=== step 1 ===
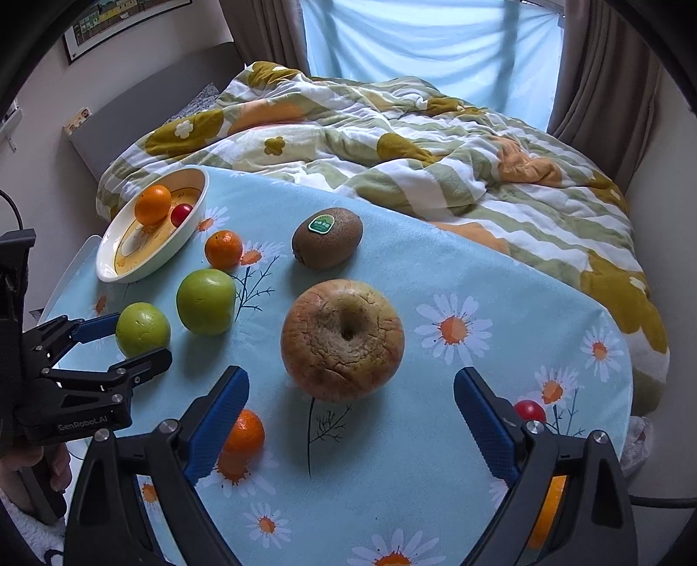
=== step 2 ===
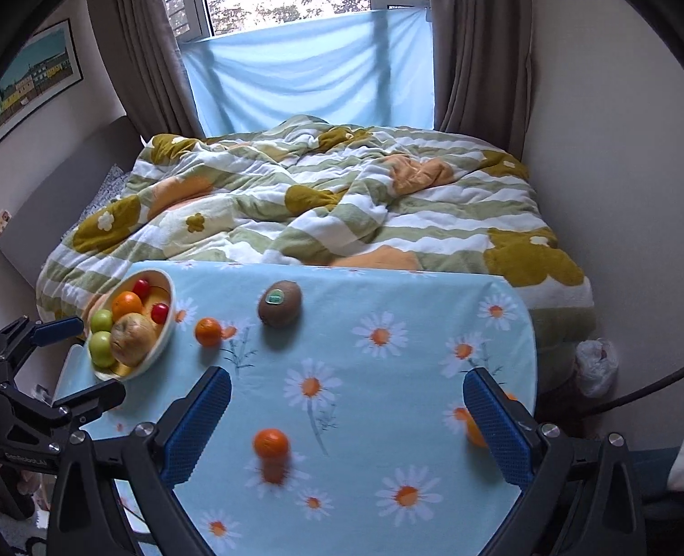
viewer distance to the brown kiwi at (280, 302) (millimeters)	316
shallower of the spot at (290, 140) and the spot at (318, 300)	spot at (318, 300)
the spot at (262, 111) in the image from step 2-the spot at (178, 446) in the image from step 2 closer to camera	spot at (178, 446) in the image from step 2
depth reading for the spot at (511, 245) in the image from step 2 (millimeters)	515
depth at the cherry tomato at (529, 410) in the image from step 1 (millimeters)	132
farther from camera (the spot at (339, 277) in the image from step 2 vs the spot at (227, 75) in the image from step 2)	spot at (227, 75) in the image from step 2
